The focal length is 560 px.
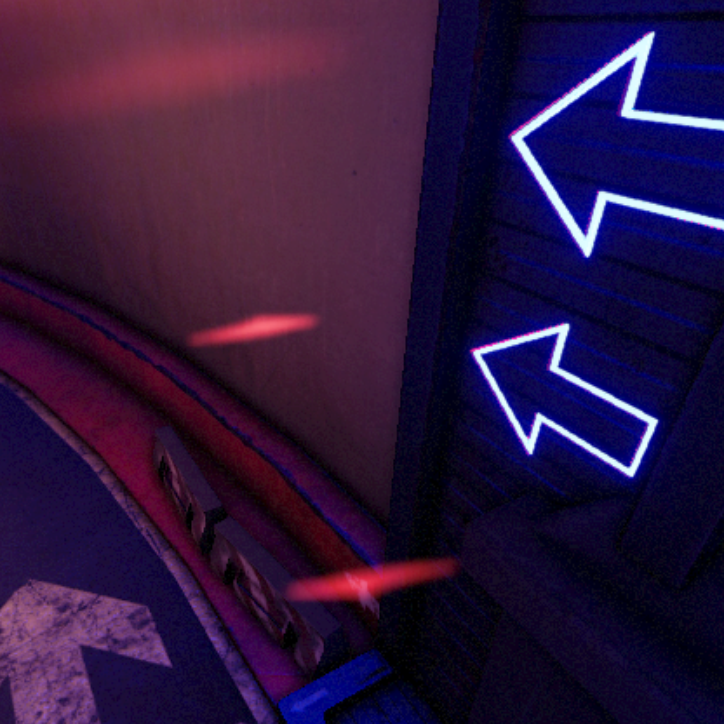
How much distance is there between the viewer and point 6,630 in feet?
23.2

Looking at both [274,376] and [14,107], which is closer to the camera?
[274,376]

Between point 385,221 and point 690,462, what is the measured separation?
12.0 feet

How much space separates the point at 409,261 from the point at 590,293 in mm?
2375

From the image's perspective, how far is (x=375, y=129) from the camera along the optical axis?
5547 mm

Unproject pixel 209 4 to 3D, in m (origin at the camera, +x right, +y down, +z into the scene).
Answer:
(-1.83, -4.12, 7.00)

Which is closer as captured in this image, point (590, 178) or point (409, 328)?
point (590, 178)

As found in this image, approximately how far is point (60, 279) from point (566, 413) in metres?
13.9

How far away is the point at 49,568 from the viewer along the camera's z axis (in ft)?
26.6

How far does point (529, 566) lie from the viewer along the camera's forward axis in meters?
3.57

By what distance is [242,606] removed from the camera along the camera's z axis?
7573 millimetres

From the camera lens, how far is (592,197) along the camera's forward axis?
3.37m

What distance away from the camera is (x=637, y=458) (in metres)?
3.44

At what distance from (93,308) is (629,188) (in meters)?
12.8

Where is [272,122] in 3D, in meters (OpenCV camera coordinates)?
(-1.08, -2.73, 6.85)

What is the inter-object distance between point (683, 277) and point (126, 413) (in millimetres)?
11048

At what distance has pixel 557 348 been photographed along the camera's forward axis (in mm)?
3744

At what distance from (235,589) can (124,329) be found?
7.14 meters

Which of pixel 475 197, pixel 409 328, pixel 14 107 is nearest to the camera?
pixel 475 197

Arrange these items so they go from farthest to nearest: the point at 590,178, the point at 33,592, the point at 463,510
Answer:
the point at 33,592
the point at 463,510
the point at 590,178

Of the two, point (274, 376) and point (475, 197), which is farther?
point (274, 376)

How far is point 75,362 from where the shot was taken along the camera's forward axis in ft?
44.2

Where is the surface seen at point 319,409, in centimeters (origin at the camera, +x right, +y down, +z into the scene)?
(-64, 72, 798)
